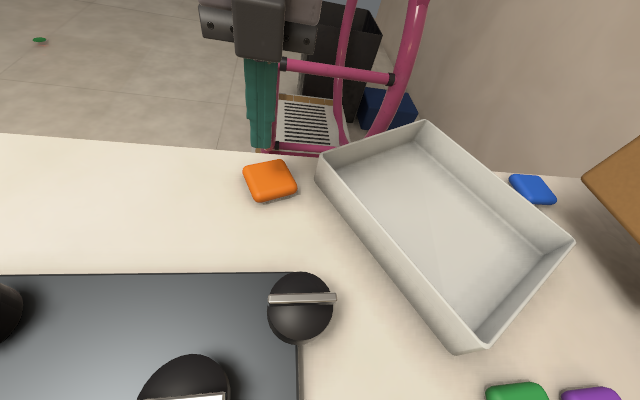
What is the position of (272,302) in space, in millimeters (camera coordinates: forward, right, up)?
(199, -37, -79)

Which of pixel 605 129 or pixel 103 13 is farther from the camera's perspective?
pixel 103 13

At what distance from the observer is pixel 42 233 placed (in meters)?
0.25

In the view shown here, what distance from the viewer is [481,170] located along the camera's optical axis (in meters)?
0.38

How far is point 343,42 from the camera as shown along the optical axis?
1262 millimetres

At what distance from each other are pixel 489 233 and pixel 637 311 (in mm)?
198

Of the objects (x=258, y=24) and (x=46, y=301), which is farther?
(x=46, y=301)

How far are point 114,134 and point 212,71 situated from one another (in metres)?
0.83

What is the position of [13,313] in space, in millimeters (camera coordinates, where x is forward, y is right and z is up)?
(191, -227, -84)

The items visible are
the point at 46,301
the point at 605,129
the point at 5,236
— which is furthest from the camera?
the point at 605,129

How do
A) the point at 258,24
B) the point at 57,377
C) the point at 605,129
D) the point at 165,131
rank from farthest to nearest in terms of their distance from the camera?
the point at 165,131, the point at 605,129, the point at 57,377, the point at 258,24

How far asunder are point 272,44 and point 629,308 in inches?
20.40

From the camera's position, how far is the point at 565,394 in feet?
0.80

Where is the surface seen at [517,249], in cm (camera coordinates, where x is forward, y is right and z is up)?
(35.0, 26.9, -6.7)

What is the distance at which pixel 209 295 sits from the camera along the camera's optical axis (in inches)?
9.21

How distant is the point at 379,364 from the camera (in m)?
0.24

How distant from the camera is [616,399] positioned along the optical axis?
0.24 m

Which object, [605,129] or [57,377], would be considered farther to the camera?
[605,129]

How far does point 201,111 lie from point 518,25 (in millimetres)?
1705

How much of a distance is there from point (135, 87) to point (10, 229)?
5.631 ft

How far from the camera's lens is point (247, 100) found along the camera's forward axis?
236mm

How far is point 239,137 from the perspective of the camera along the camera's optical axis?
1.48 m

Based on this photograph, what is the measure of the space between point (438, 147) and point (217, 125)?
1385 mm
